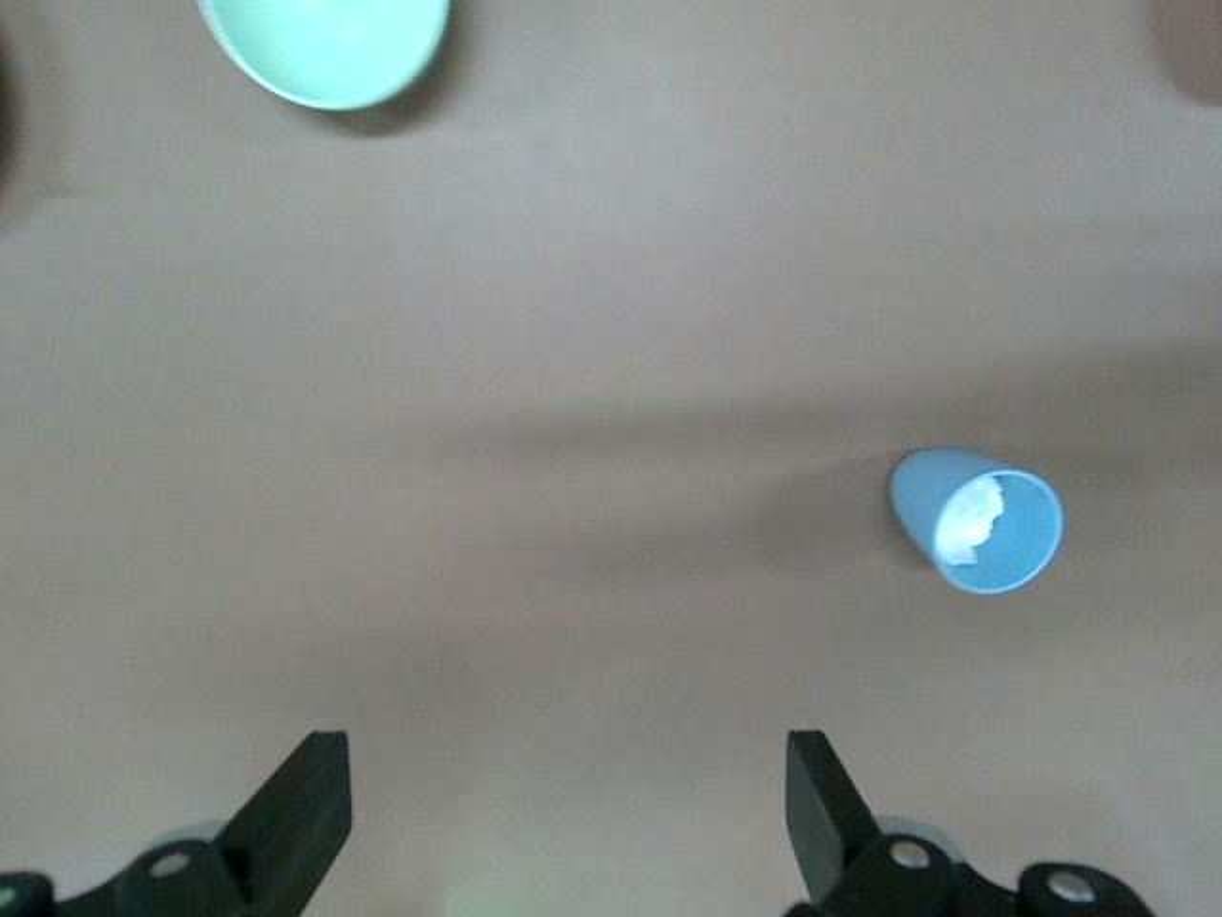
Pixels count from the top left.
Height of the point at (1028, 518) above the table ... 6.2 cm.
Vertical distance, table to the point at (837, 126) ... 0.0 cm.
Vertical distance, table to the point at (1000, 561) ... 6.6 cm.
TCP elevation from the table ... 35.9 cm.
